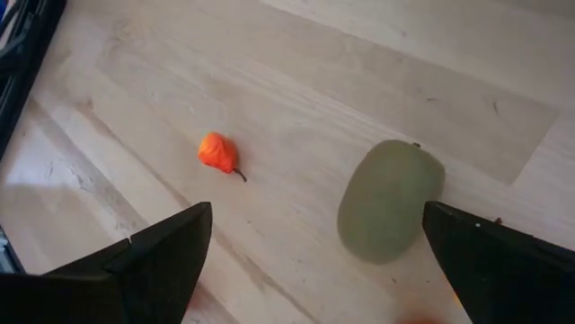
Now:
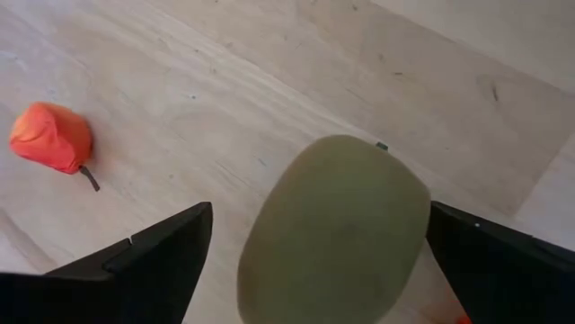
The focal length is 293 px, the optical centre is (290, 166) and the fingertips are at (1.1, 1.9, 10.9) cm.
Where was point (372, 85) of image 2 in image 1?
[413, 107]
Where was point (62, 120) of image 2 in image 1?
[223, 141]
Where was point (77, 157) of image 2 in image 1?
[232, 163]
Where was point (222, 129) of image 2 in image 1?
[318, 141]
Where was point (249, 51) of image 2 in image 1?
[333, 93]
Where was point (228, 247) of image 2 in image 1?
[328, 215]
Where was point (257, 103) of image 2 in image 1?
[339, 124]
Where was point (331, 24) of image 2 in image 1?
[386, 72]
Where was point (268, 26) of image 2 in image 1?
[344, 76]
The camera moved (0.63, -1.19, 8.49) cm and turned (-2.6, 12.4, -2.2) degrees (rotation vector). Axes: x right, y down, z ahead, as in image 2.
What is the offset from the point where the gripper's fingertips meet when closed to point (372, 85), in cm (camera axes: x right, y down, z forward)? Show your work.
Match in image 1: (413, 107)
Lens distortion: small
Without the rotation = (413, 107) rotated by (2.6, -12.4, 2.2) degrees = (347, 101)
Shift in x = 347 - 372 = -25 px
Pixels from centre = 347 - 290 = 57 px
Depth = (focal length * move right - pixels from centre * move ahead) / shift = (293 * 0.63 - 57 * 8.49) / (-25) = (184.59 - 483.93) / (-25) = -299.34 / (-25) = 12.0 cm
Right of the camera = (x - centre x) * depth / focal length = (372 - 290) * 12.0 / 293 = 3.4 cm
Down from the camera = (y - centre y) * depth / focal length = (85 - 166) * 12.0 / 293 = -3.3 cm
Offset = (right, down, depth) - fingertips = (3.4, -3.3, 12.0) - (1.1, 1.9, 10.9) = (2.3, -5.2, 1.1) cm
Between the fingers? no
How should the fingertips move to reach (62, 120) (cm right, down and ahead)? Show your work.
Match in image 1: (223, 141)
Lens distortion: small
Without the rotation = (223, 141) rotated by (2.6, -12.4, 2.2) degrees = (152, 121)
Shift in x = 152 - 62 = 90 px
Pixels from centre = 152 - 290 = -138 px
Depth = (focal length * move right - pixels from centre * move ahead) / shift = (293 * 0.63 - (-138) * 8.49) / 90 = (184.59 - (-1171.62)) / 90 = 1356.21 / 90 = 15.1 cm
Right of the camera: about -11.9 cm
Down from the camera: about -2.4 cm
Offset = (right, down, depth) - fingertips = (-11.9, -2.4, 15.1) - (1.1, 1.9, 10.9) = (-13.0, -4.3, 4.2) cm
Between the fingers? no
